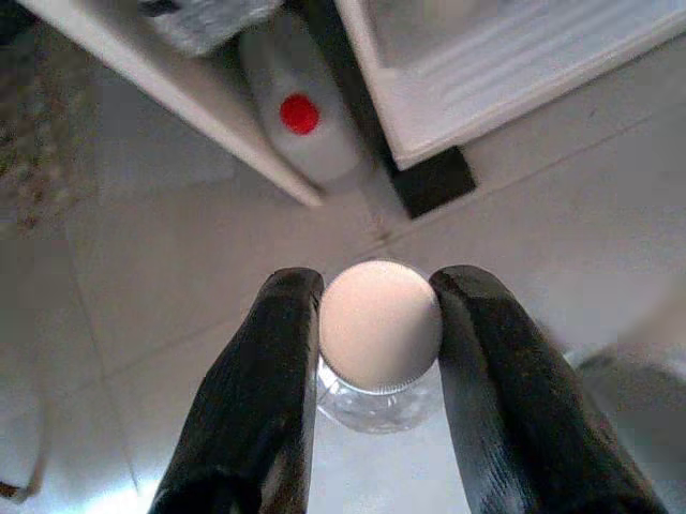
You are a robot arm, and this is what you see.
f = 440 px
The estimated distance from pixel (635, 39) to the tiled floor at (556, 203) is 22.2 centimetres.
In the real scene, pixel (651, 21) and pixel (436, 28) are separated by 26.2 centimetres, point to point.
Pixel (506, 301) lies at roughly 8.0 centimetres from the camera.
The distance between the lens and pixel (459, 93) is 58.0 centimetres.
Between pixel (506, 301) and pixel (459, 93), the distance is 56.3 centimetres.
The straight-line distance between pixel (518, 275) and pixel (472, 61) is 30.3 centimetres.
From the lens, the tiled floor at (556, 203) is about 62.2 centimetres away.
